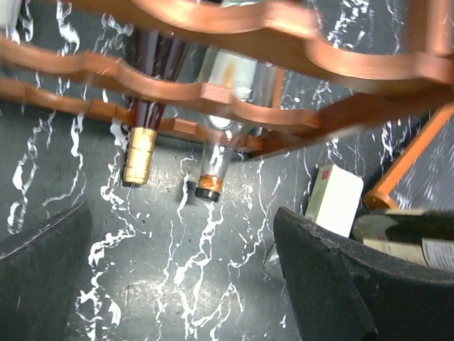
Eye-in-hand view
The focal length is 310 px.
Q: Tallying items from right to left across the image, does the wine bottle at pixel <440, 239> get tallied before the gold foil cap at pixel <143, 135>?
A: yes
Q: As a diptych made by cutting this image in two, which panel shows the wine bottle at pixel <440, 239>, right or left?
A: right
Q: If you scatter-plot the objects' pixel coordinates on matplotlib's default y-up axes without inverting them, which of the gold foil cap at pixel <143, 135> or the wine bottle at pixel <440, 239> is plotted higher?
A: the wine bottle
Q: A puck slides from the rack at pixel <406, 83> horizontally toward the left border of the image. Will it go over the image's central vertical line?
A: yes
